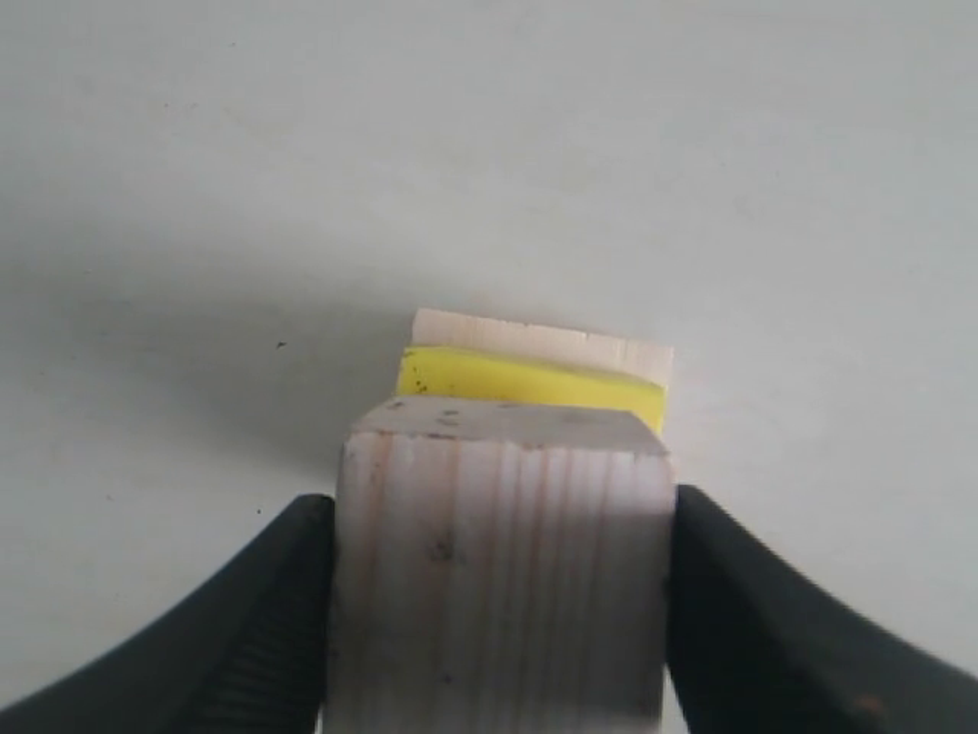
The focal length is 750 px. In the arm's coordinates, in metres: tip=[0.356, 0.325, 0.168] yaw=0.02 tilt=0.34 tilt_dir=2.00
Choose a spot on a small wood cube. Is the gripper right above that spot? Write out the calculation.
Small wood cube: pixel (505, 526)
Where the gripper would land: (496, 550)
Offset right in the picture ≈ 0.002 m
Offset up in the picture ≈ 0.008 m
Picture right, in the arm's axes = (cos(yaw), sin(yaw)) = (cos(0.02), sin(0.02)) = (1.000, 0.020)
Picture up, in the arm's axes = (-sin(yaw), cos(yaw)) = (-0.020, 1.000)
Move = offset right × picture right + offset up × picture up = 0.002 × (1.000, 0.020) + 0.008 × (-0.020, 1.000) = (0.002, 0.008) m
Target = tip + move = (0.356, 0.325) + (0.002, 0.008) = (0.358, 0.333) m
Length of the move = √(0.002² + 0.008²) = 0.008 m
Lined up (within 0.02 m)? 0.008 < 0.02, so yes
